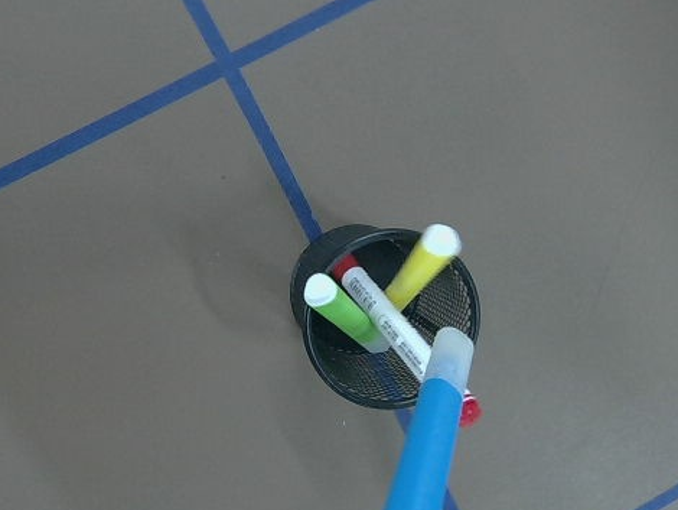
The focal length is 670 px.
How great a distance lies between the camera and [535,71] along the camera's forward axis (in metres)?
0.43

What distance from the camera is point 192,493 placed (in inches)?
16.66

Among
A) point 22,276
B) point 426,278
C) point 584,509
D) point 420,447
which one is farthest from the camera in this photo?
point 584,509

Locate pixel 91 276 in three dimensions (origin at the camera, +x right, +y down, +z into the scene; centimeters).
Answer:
(-14.8, 1.3, 39.8)

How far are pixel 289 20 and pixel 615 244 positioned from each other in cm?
25.8

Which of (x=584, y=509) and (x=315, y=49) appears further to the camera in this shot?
(x=584, y=509)

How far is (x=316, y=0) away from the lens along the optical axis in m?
0.40

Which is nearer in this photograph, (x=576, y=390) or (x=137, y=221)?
(x=137, y=221)

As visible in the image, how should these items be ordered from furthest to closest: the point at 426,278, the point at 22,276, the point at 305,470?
the point at 305,470 > the point at 22,276 > the point at 426,278

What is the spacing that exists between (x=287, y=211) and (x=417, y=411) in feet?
0.74

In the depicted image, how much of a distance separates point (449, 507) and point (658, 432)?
0.16 metres

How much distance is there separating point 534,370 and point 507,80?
192 mm

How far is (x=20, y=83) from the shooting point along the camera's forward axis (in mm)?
380

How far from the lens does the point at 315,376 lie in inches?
16.85

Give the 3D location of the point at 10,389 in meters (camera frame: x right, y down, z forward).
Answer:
(-0.196, 0.080, 0.398)

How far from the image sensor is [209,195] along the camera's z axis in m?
0.40

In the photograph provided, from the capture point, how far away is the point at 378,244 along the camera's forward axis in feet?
1.37

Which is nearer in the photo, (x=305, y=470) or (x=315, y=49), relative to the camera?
(x=315, y=49)

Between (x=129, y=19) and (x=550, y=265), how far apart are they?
304 millimetres

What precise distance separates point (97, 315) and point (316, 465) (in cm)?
16.8

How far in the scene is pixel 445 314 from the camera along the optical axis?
373mm

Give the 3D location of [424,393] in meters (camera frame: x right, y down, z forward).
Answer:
(0.028, 0.045, 0.215)

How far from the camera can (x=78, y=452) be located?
0.41m
